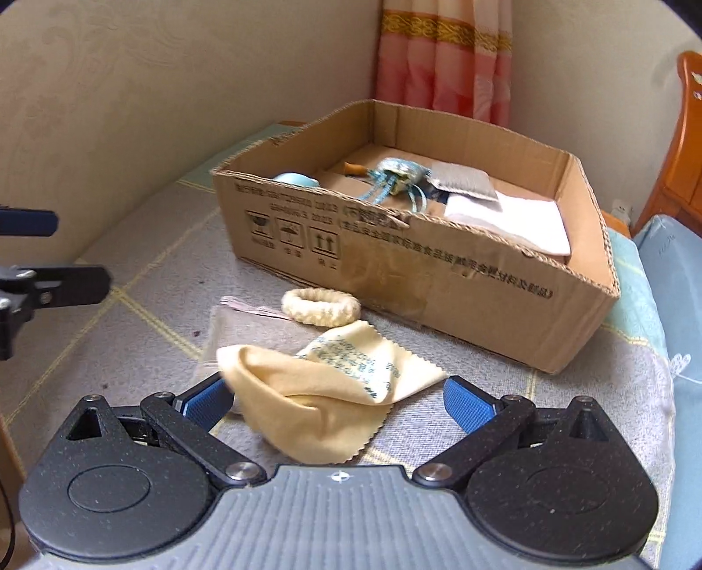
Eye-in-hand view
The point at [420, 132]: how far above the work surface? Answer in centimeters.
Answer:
4.0 centimeters.
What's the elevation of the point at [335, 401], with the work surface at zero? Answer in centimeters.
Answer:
2.1 centimeters.
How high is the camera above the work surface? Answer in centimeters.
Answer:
16.6 centimeters.
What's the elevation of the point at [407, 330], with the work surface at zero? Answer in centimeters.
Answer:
0.0 centimeters.
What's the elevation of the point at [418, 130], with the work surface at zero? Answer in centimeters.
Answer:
4.2 centimeters.
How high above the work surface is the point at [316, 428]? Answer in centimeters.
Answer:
2.0 centimeters.
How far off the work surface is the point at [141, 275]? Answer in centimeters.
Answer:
0.0 centimeters.
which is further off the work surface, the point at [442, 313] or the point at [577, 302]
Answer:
The point at [577, 302].
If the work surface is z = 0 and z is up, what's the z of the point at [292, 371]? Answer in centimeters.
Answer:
3.9 centimeters.
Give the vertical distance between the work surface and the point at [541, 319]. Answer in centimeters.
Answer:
4.8 centimeters.
